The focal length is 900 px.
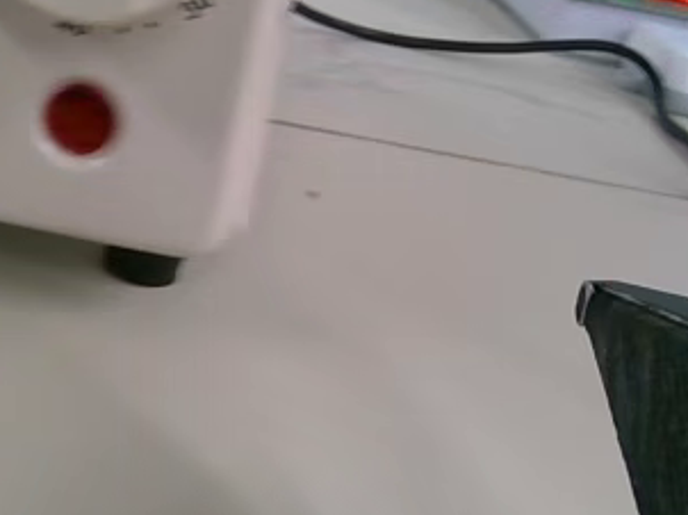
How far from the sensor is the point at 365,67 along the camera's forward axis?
0.39 meters

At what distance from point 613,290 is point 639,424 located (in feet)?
0.05

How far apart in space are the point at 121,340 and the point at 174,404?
2.1cm

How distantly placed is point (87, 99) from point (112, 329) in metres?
0.05

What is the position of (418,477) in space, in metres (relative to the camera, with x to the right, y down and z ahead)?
(0.013, 0.039, 0.160)

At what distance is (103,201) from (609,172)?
22.8 cm

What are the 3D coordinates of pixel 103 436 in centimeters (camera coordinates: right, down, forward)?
(-4.3, 3.2, 15.6)

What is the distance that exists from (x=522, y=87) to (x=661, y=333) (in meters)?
0.34

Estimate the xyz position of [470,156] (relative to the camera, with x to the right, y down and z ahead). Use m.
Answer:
(0.043, -0.035, 0.317)

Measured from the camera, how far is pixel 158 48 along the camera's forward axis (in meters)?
0.15

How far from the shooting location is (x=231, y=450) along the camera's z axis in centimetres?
15.9

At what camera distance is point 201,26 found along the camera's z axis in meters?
0.15

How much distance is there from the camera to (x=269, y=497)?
0.491 ft

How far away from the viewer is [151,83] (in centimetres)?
15.2

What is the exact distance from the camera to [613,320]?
3.94 inches

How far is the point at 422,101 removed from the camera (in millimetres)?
359

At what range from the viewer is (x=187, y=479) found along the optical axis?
0.15m

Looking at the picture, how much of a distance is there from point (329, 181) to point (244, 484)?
0.431ft
